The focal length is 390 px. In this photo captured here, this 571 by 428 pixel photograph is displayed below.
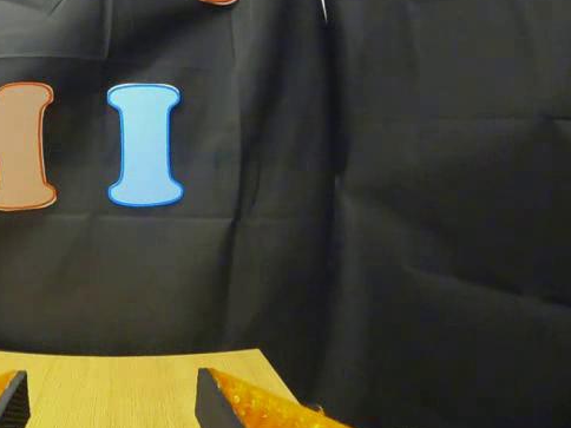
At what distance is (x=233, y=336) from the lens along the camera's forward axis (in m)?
0.841

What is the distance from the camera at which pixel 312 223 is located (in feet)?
2.951

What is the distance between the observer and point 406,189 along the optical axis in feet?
2.644

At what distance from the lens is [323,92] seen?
2.942 feet

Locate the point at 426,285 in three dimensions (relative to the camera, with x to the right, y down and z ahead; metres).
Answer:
(0.307, 0.151, 0.760)

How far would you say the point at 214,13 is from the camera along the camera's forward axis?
772 mm

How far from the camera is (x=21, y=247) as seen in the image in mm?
614

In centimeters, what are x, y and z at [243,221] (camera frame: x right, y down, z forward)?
(-8.8, 1.6, 82.1)

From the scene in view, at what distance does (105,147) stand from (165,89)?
0.607ft

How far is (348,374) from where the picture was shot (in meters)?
0.868

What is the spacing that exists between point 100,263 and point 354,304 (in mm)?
575

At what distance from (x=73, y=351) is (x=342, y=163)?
2.536ft

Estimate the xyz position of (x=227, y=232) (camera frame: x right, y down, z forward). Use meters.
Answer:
(-0.120, 0.043, 0.799)

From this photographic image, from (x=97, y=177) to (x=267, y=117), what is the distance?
0.389m

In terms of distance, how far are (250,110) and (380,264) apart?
45.7cm

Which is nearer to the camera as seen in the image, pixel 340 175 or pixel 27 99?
pixel 27 99

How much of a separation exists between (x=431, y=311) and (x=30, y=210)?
2.735 feet

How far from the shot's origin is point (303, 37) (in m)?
0.874

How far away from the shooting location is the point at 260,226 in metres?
0.837

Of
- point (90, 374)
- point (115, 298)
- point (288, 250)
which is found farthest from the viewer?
point (288, 250)

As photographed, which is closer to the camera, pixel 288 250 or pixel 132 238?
pixel 132 238

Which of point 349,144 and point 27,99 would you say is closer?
point 27,99

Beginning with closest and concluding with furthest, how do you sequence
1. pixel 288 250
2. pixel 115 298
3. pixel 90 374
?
pixel 90 374 < pixel 115 298 < pixel 288 250
